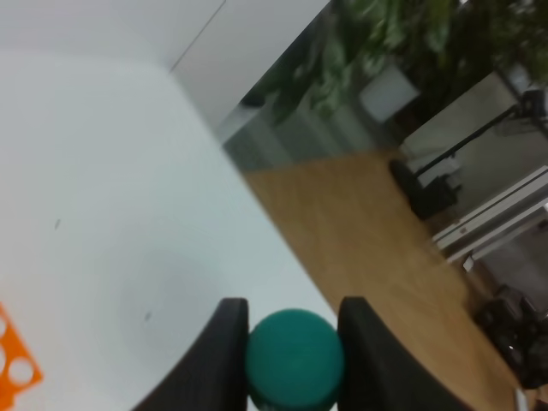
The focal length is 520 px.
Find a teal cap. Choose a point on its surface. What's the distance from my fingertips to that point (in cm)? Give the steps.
Where the fingertips would meet: pixel (292, 335), depth ≈ 12.4 cm
Teal cap: pixel (294, 355), depth ≈ 10.5 cm
Ahead = object depth − fingertip depth = 10.5 − 12.4 = -1.9 cm
Right of the fingertips ≈ 0.0 cm
Down from the fingertips ≈ 0.0 cm
Distance = √(ahead² + right² + down²) = √((-1.9)² + 0.0² + 0.0²) = 1.9 cm
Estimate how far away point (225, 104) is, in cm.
120.0
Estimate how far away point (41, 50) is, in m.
0.634
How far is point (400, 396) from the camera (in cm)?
8.1
